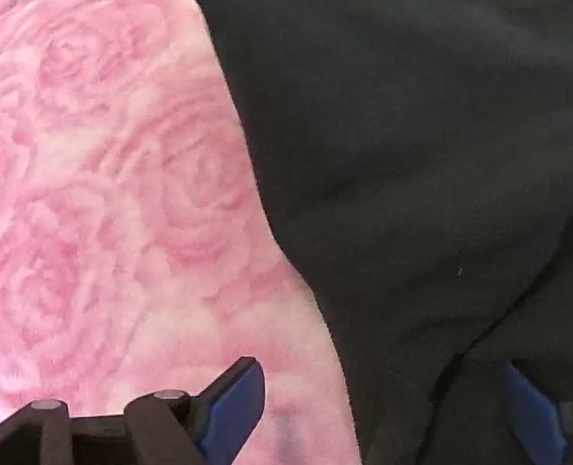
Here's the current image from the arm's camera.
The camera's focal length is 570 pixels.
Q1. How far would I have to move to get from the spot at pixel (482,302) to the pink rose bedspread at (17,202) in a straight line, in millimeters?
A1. 234

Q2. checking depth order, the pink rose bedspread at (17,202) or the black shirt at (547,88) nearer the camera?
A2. black shirt

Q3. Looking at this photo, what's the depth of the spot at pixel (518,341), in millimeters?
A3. 152

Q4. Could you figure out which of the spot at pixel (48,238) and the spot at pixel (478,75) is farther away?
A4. spot at pixel (48,238)

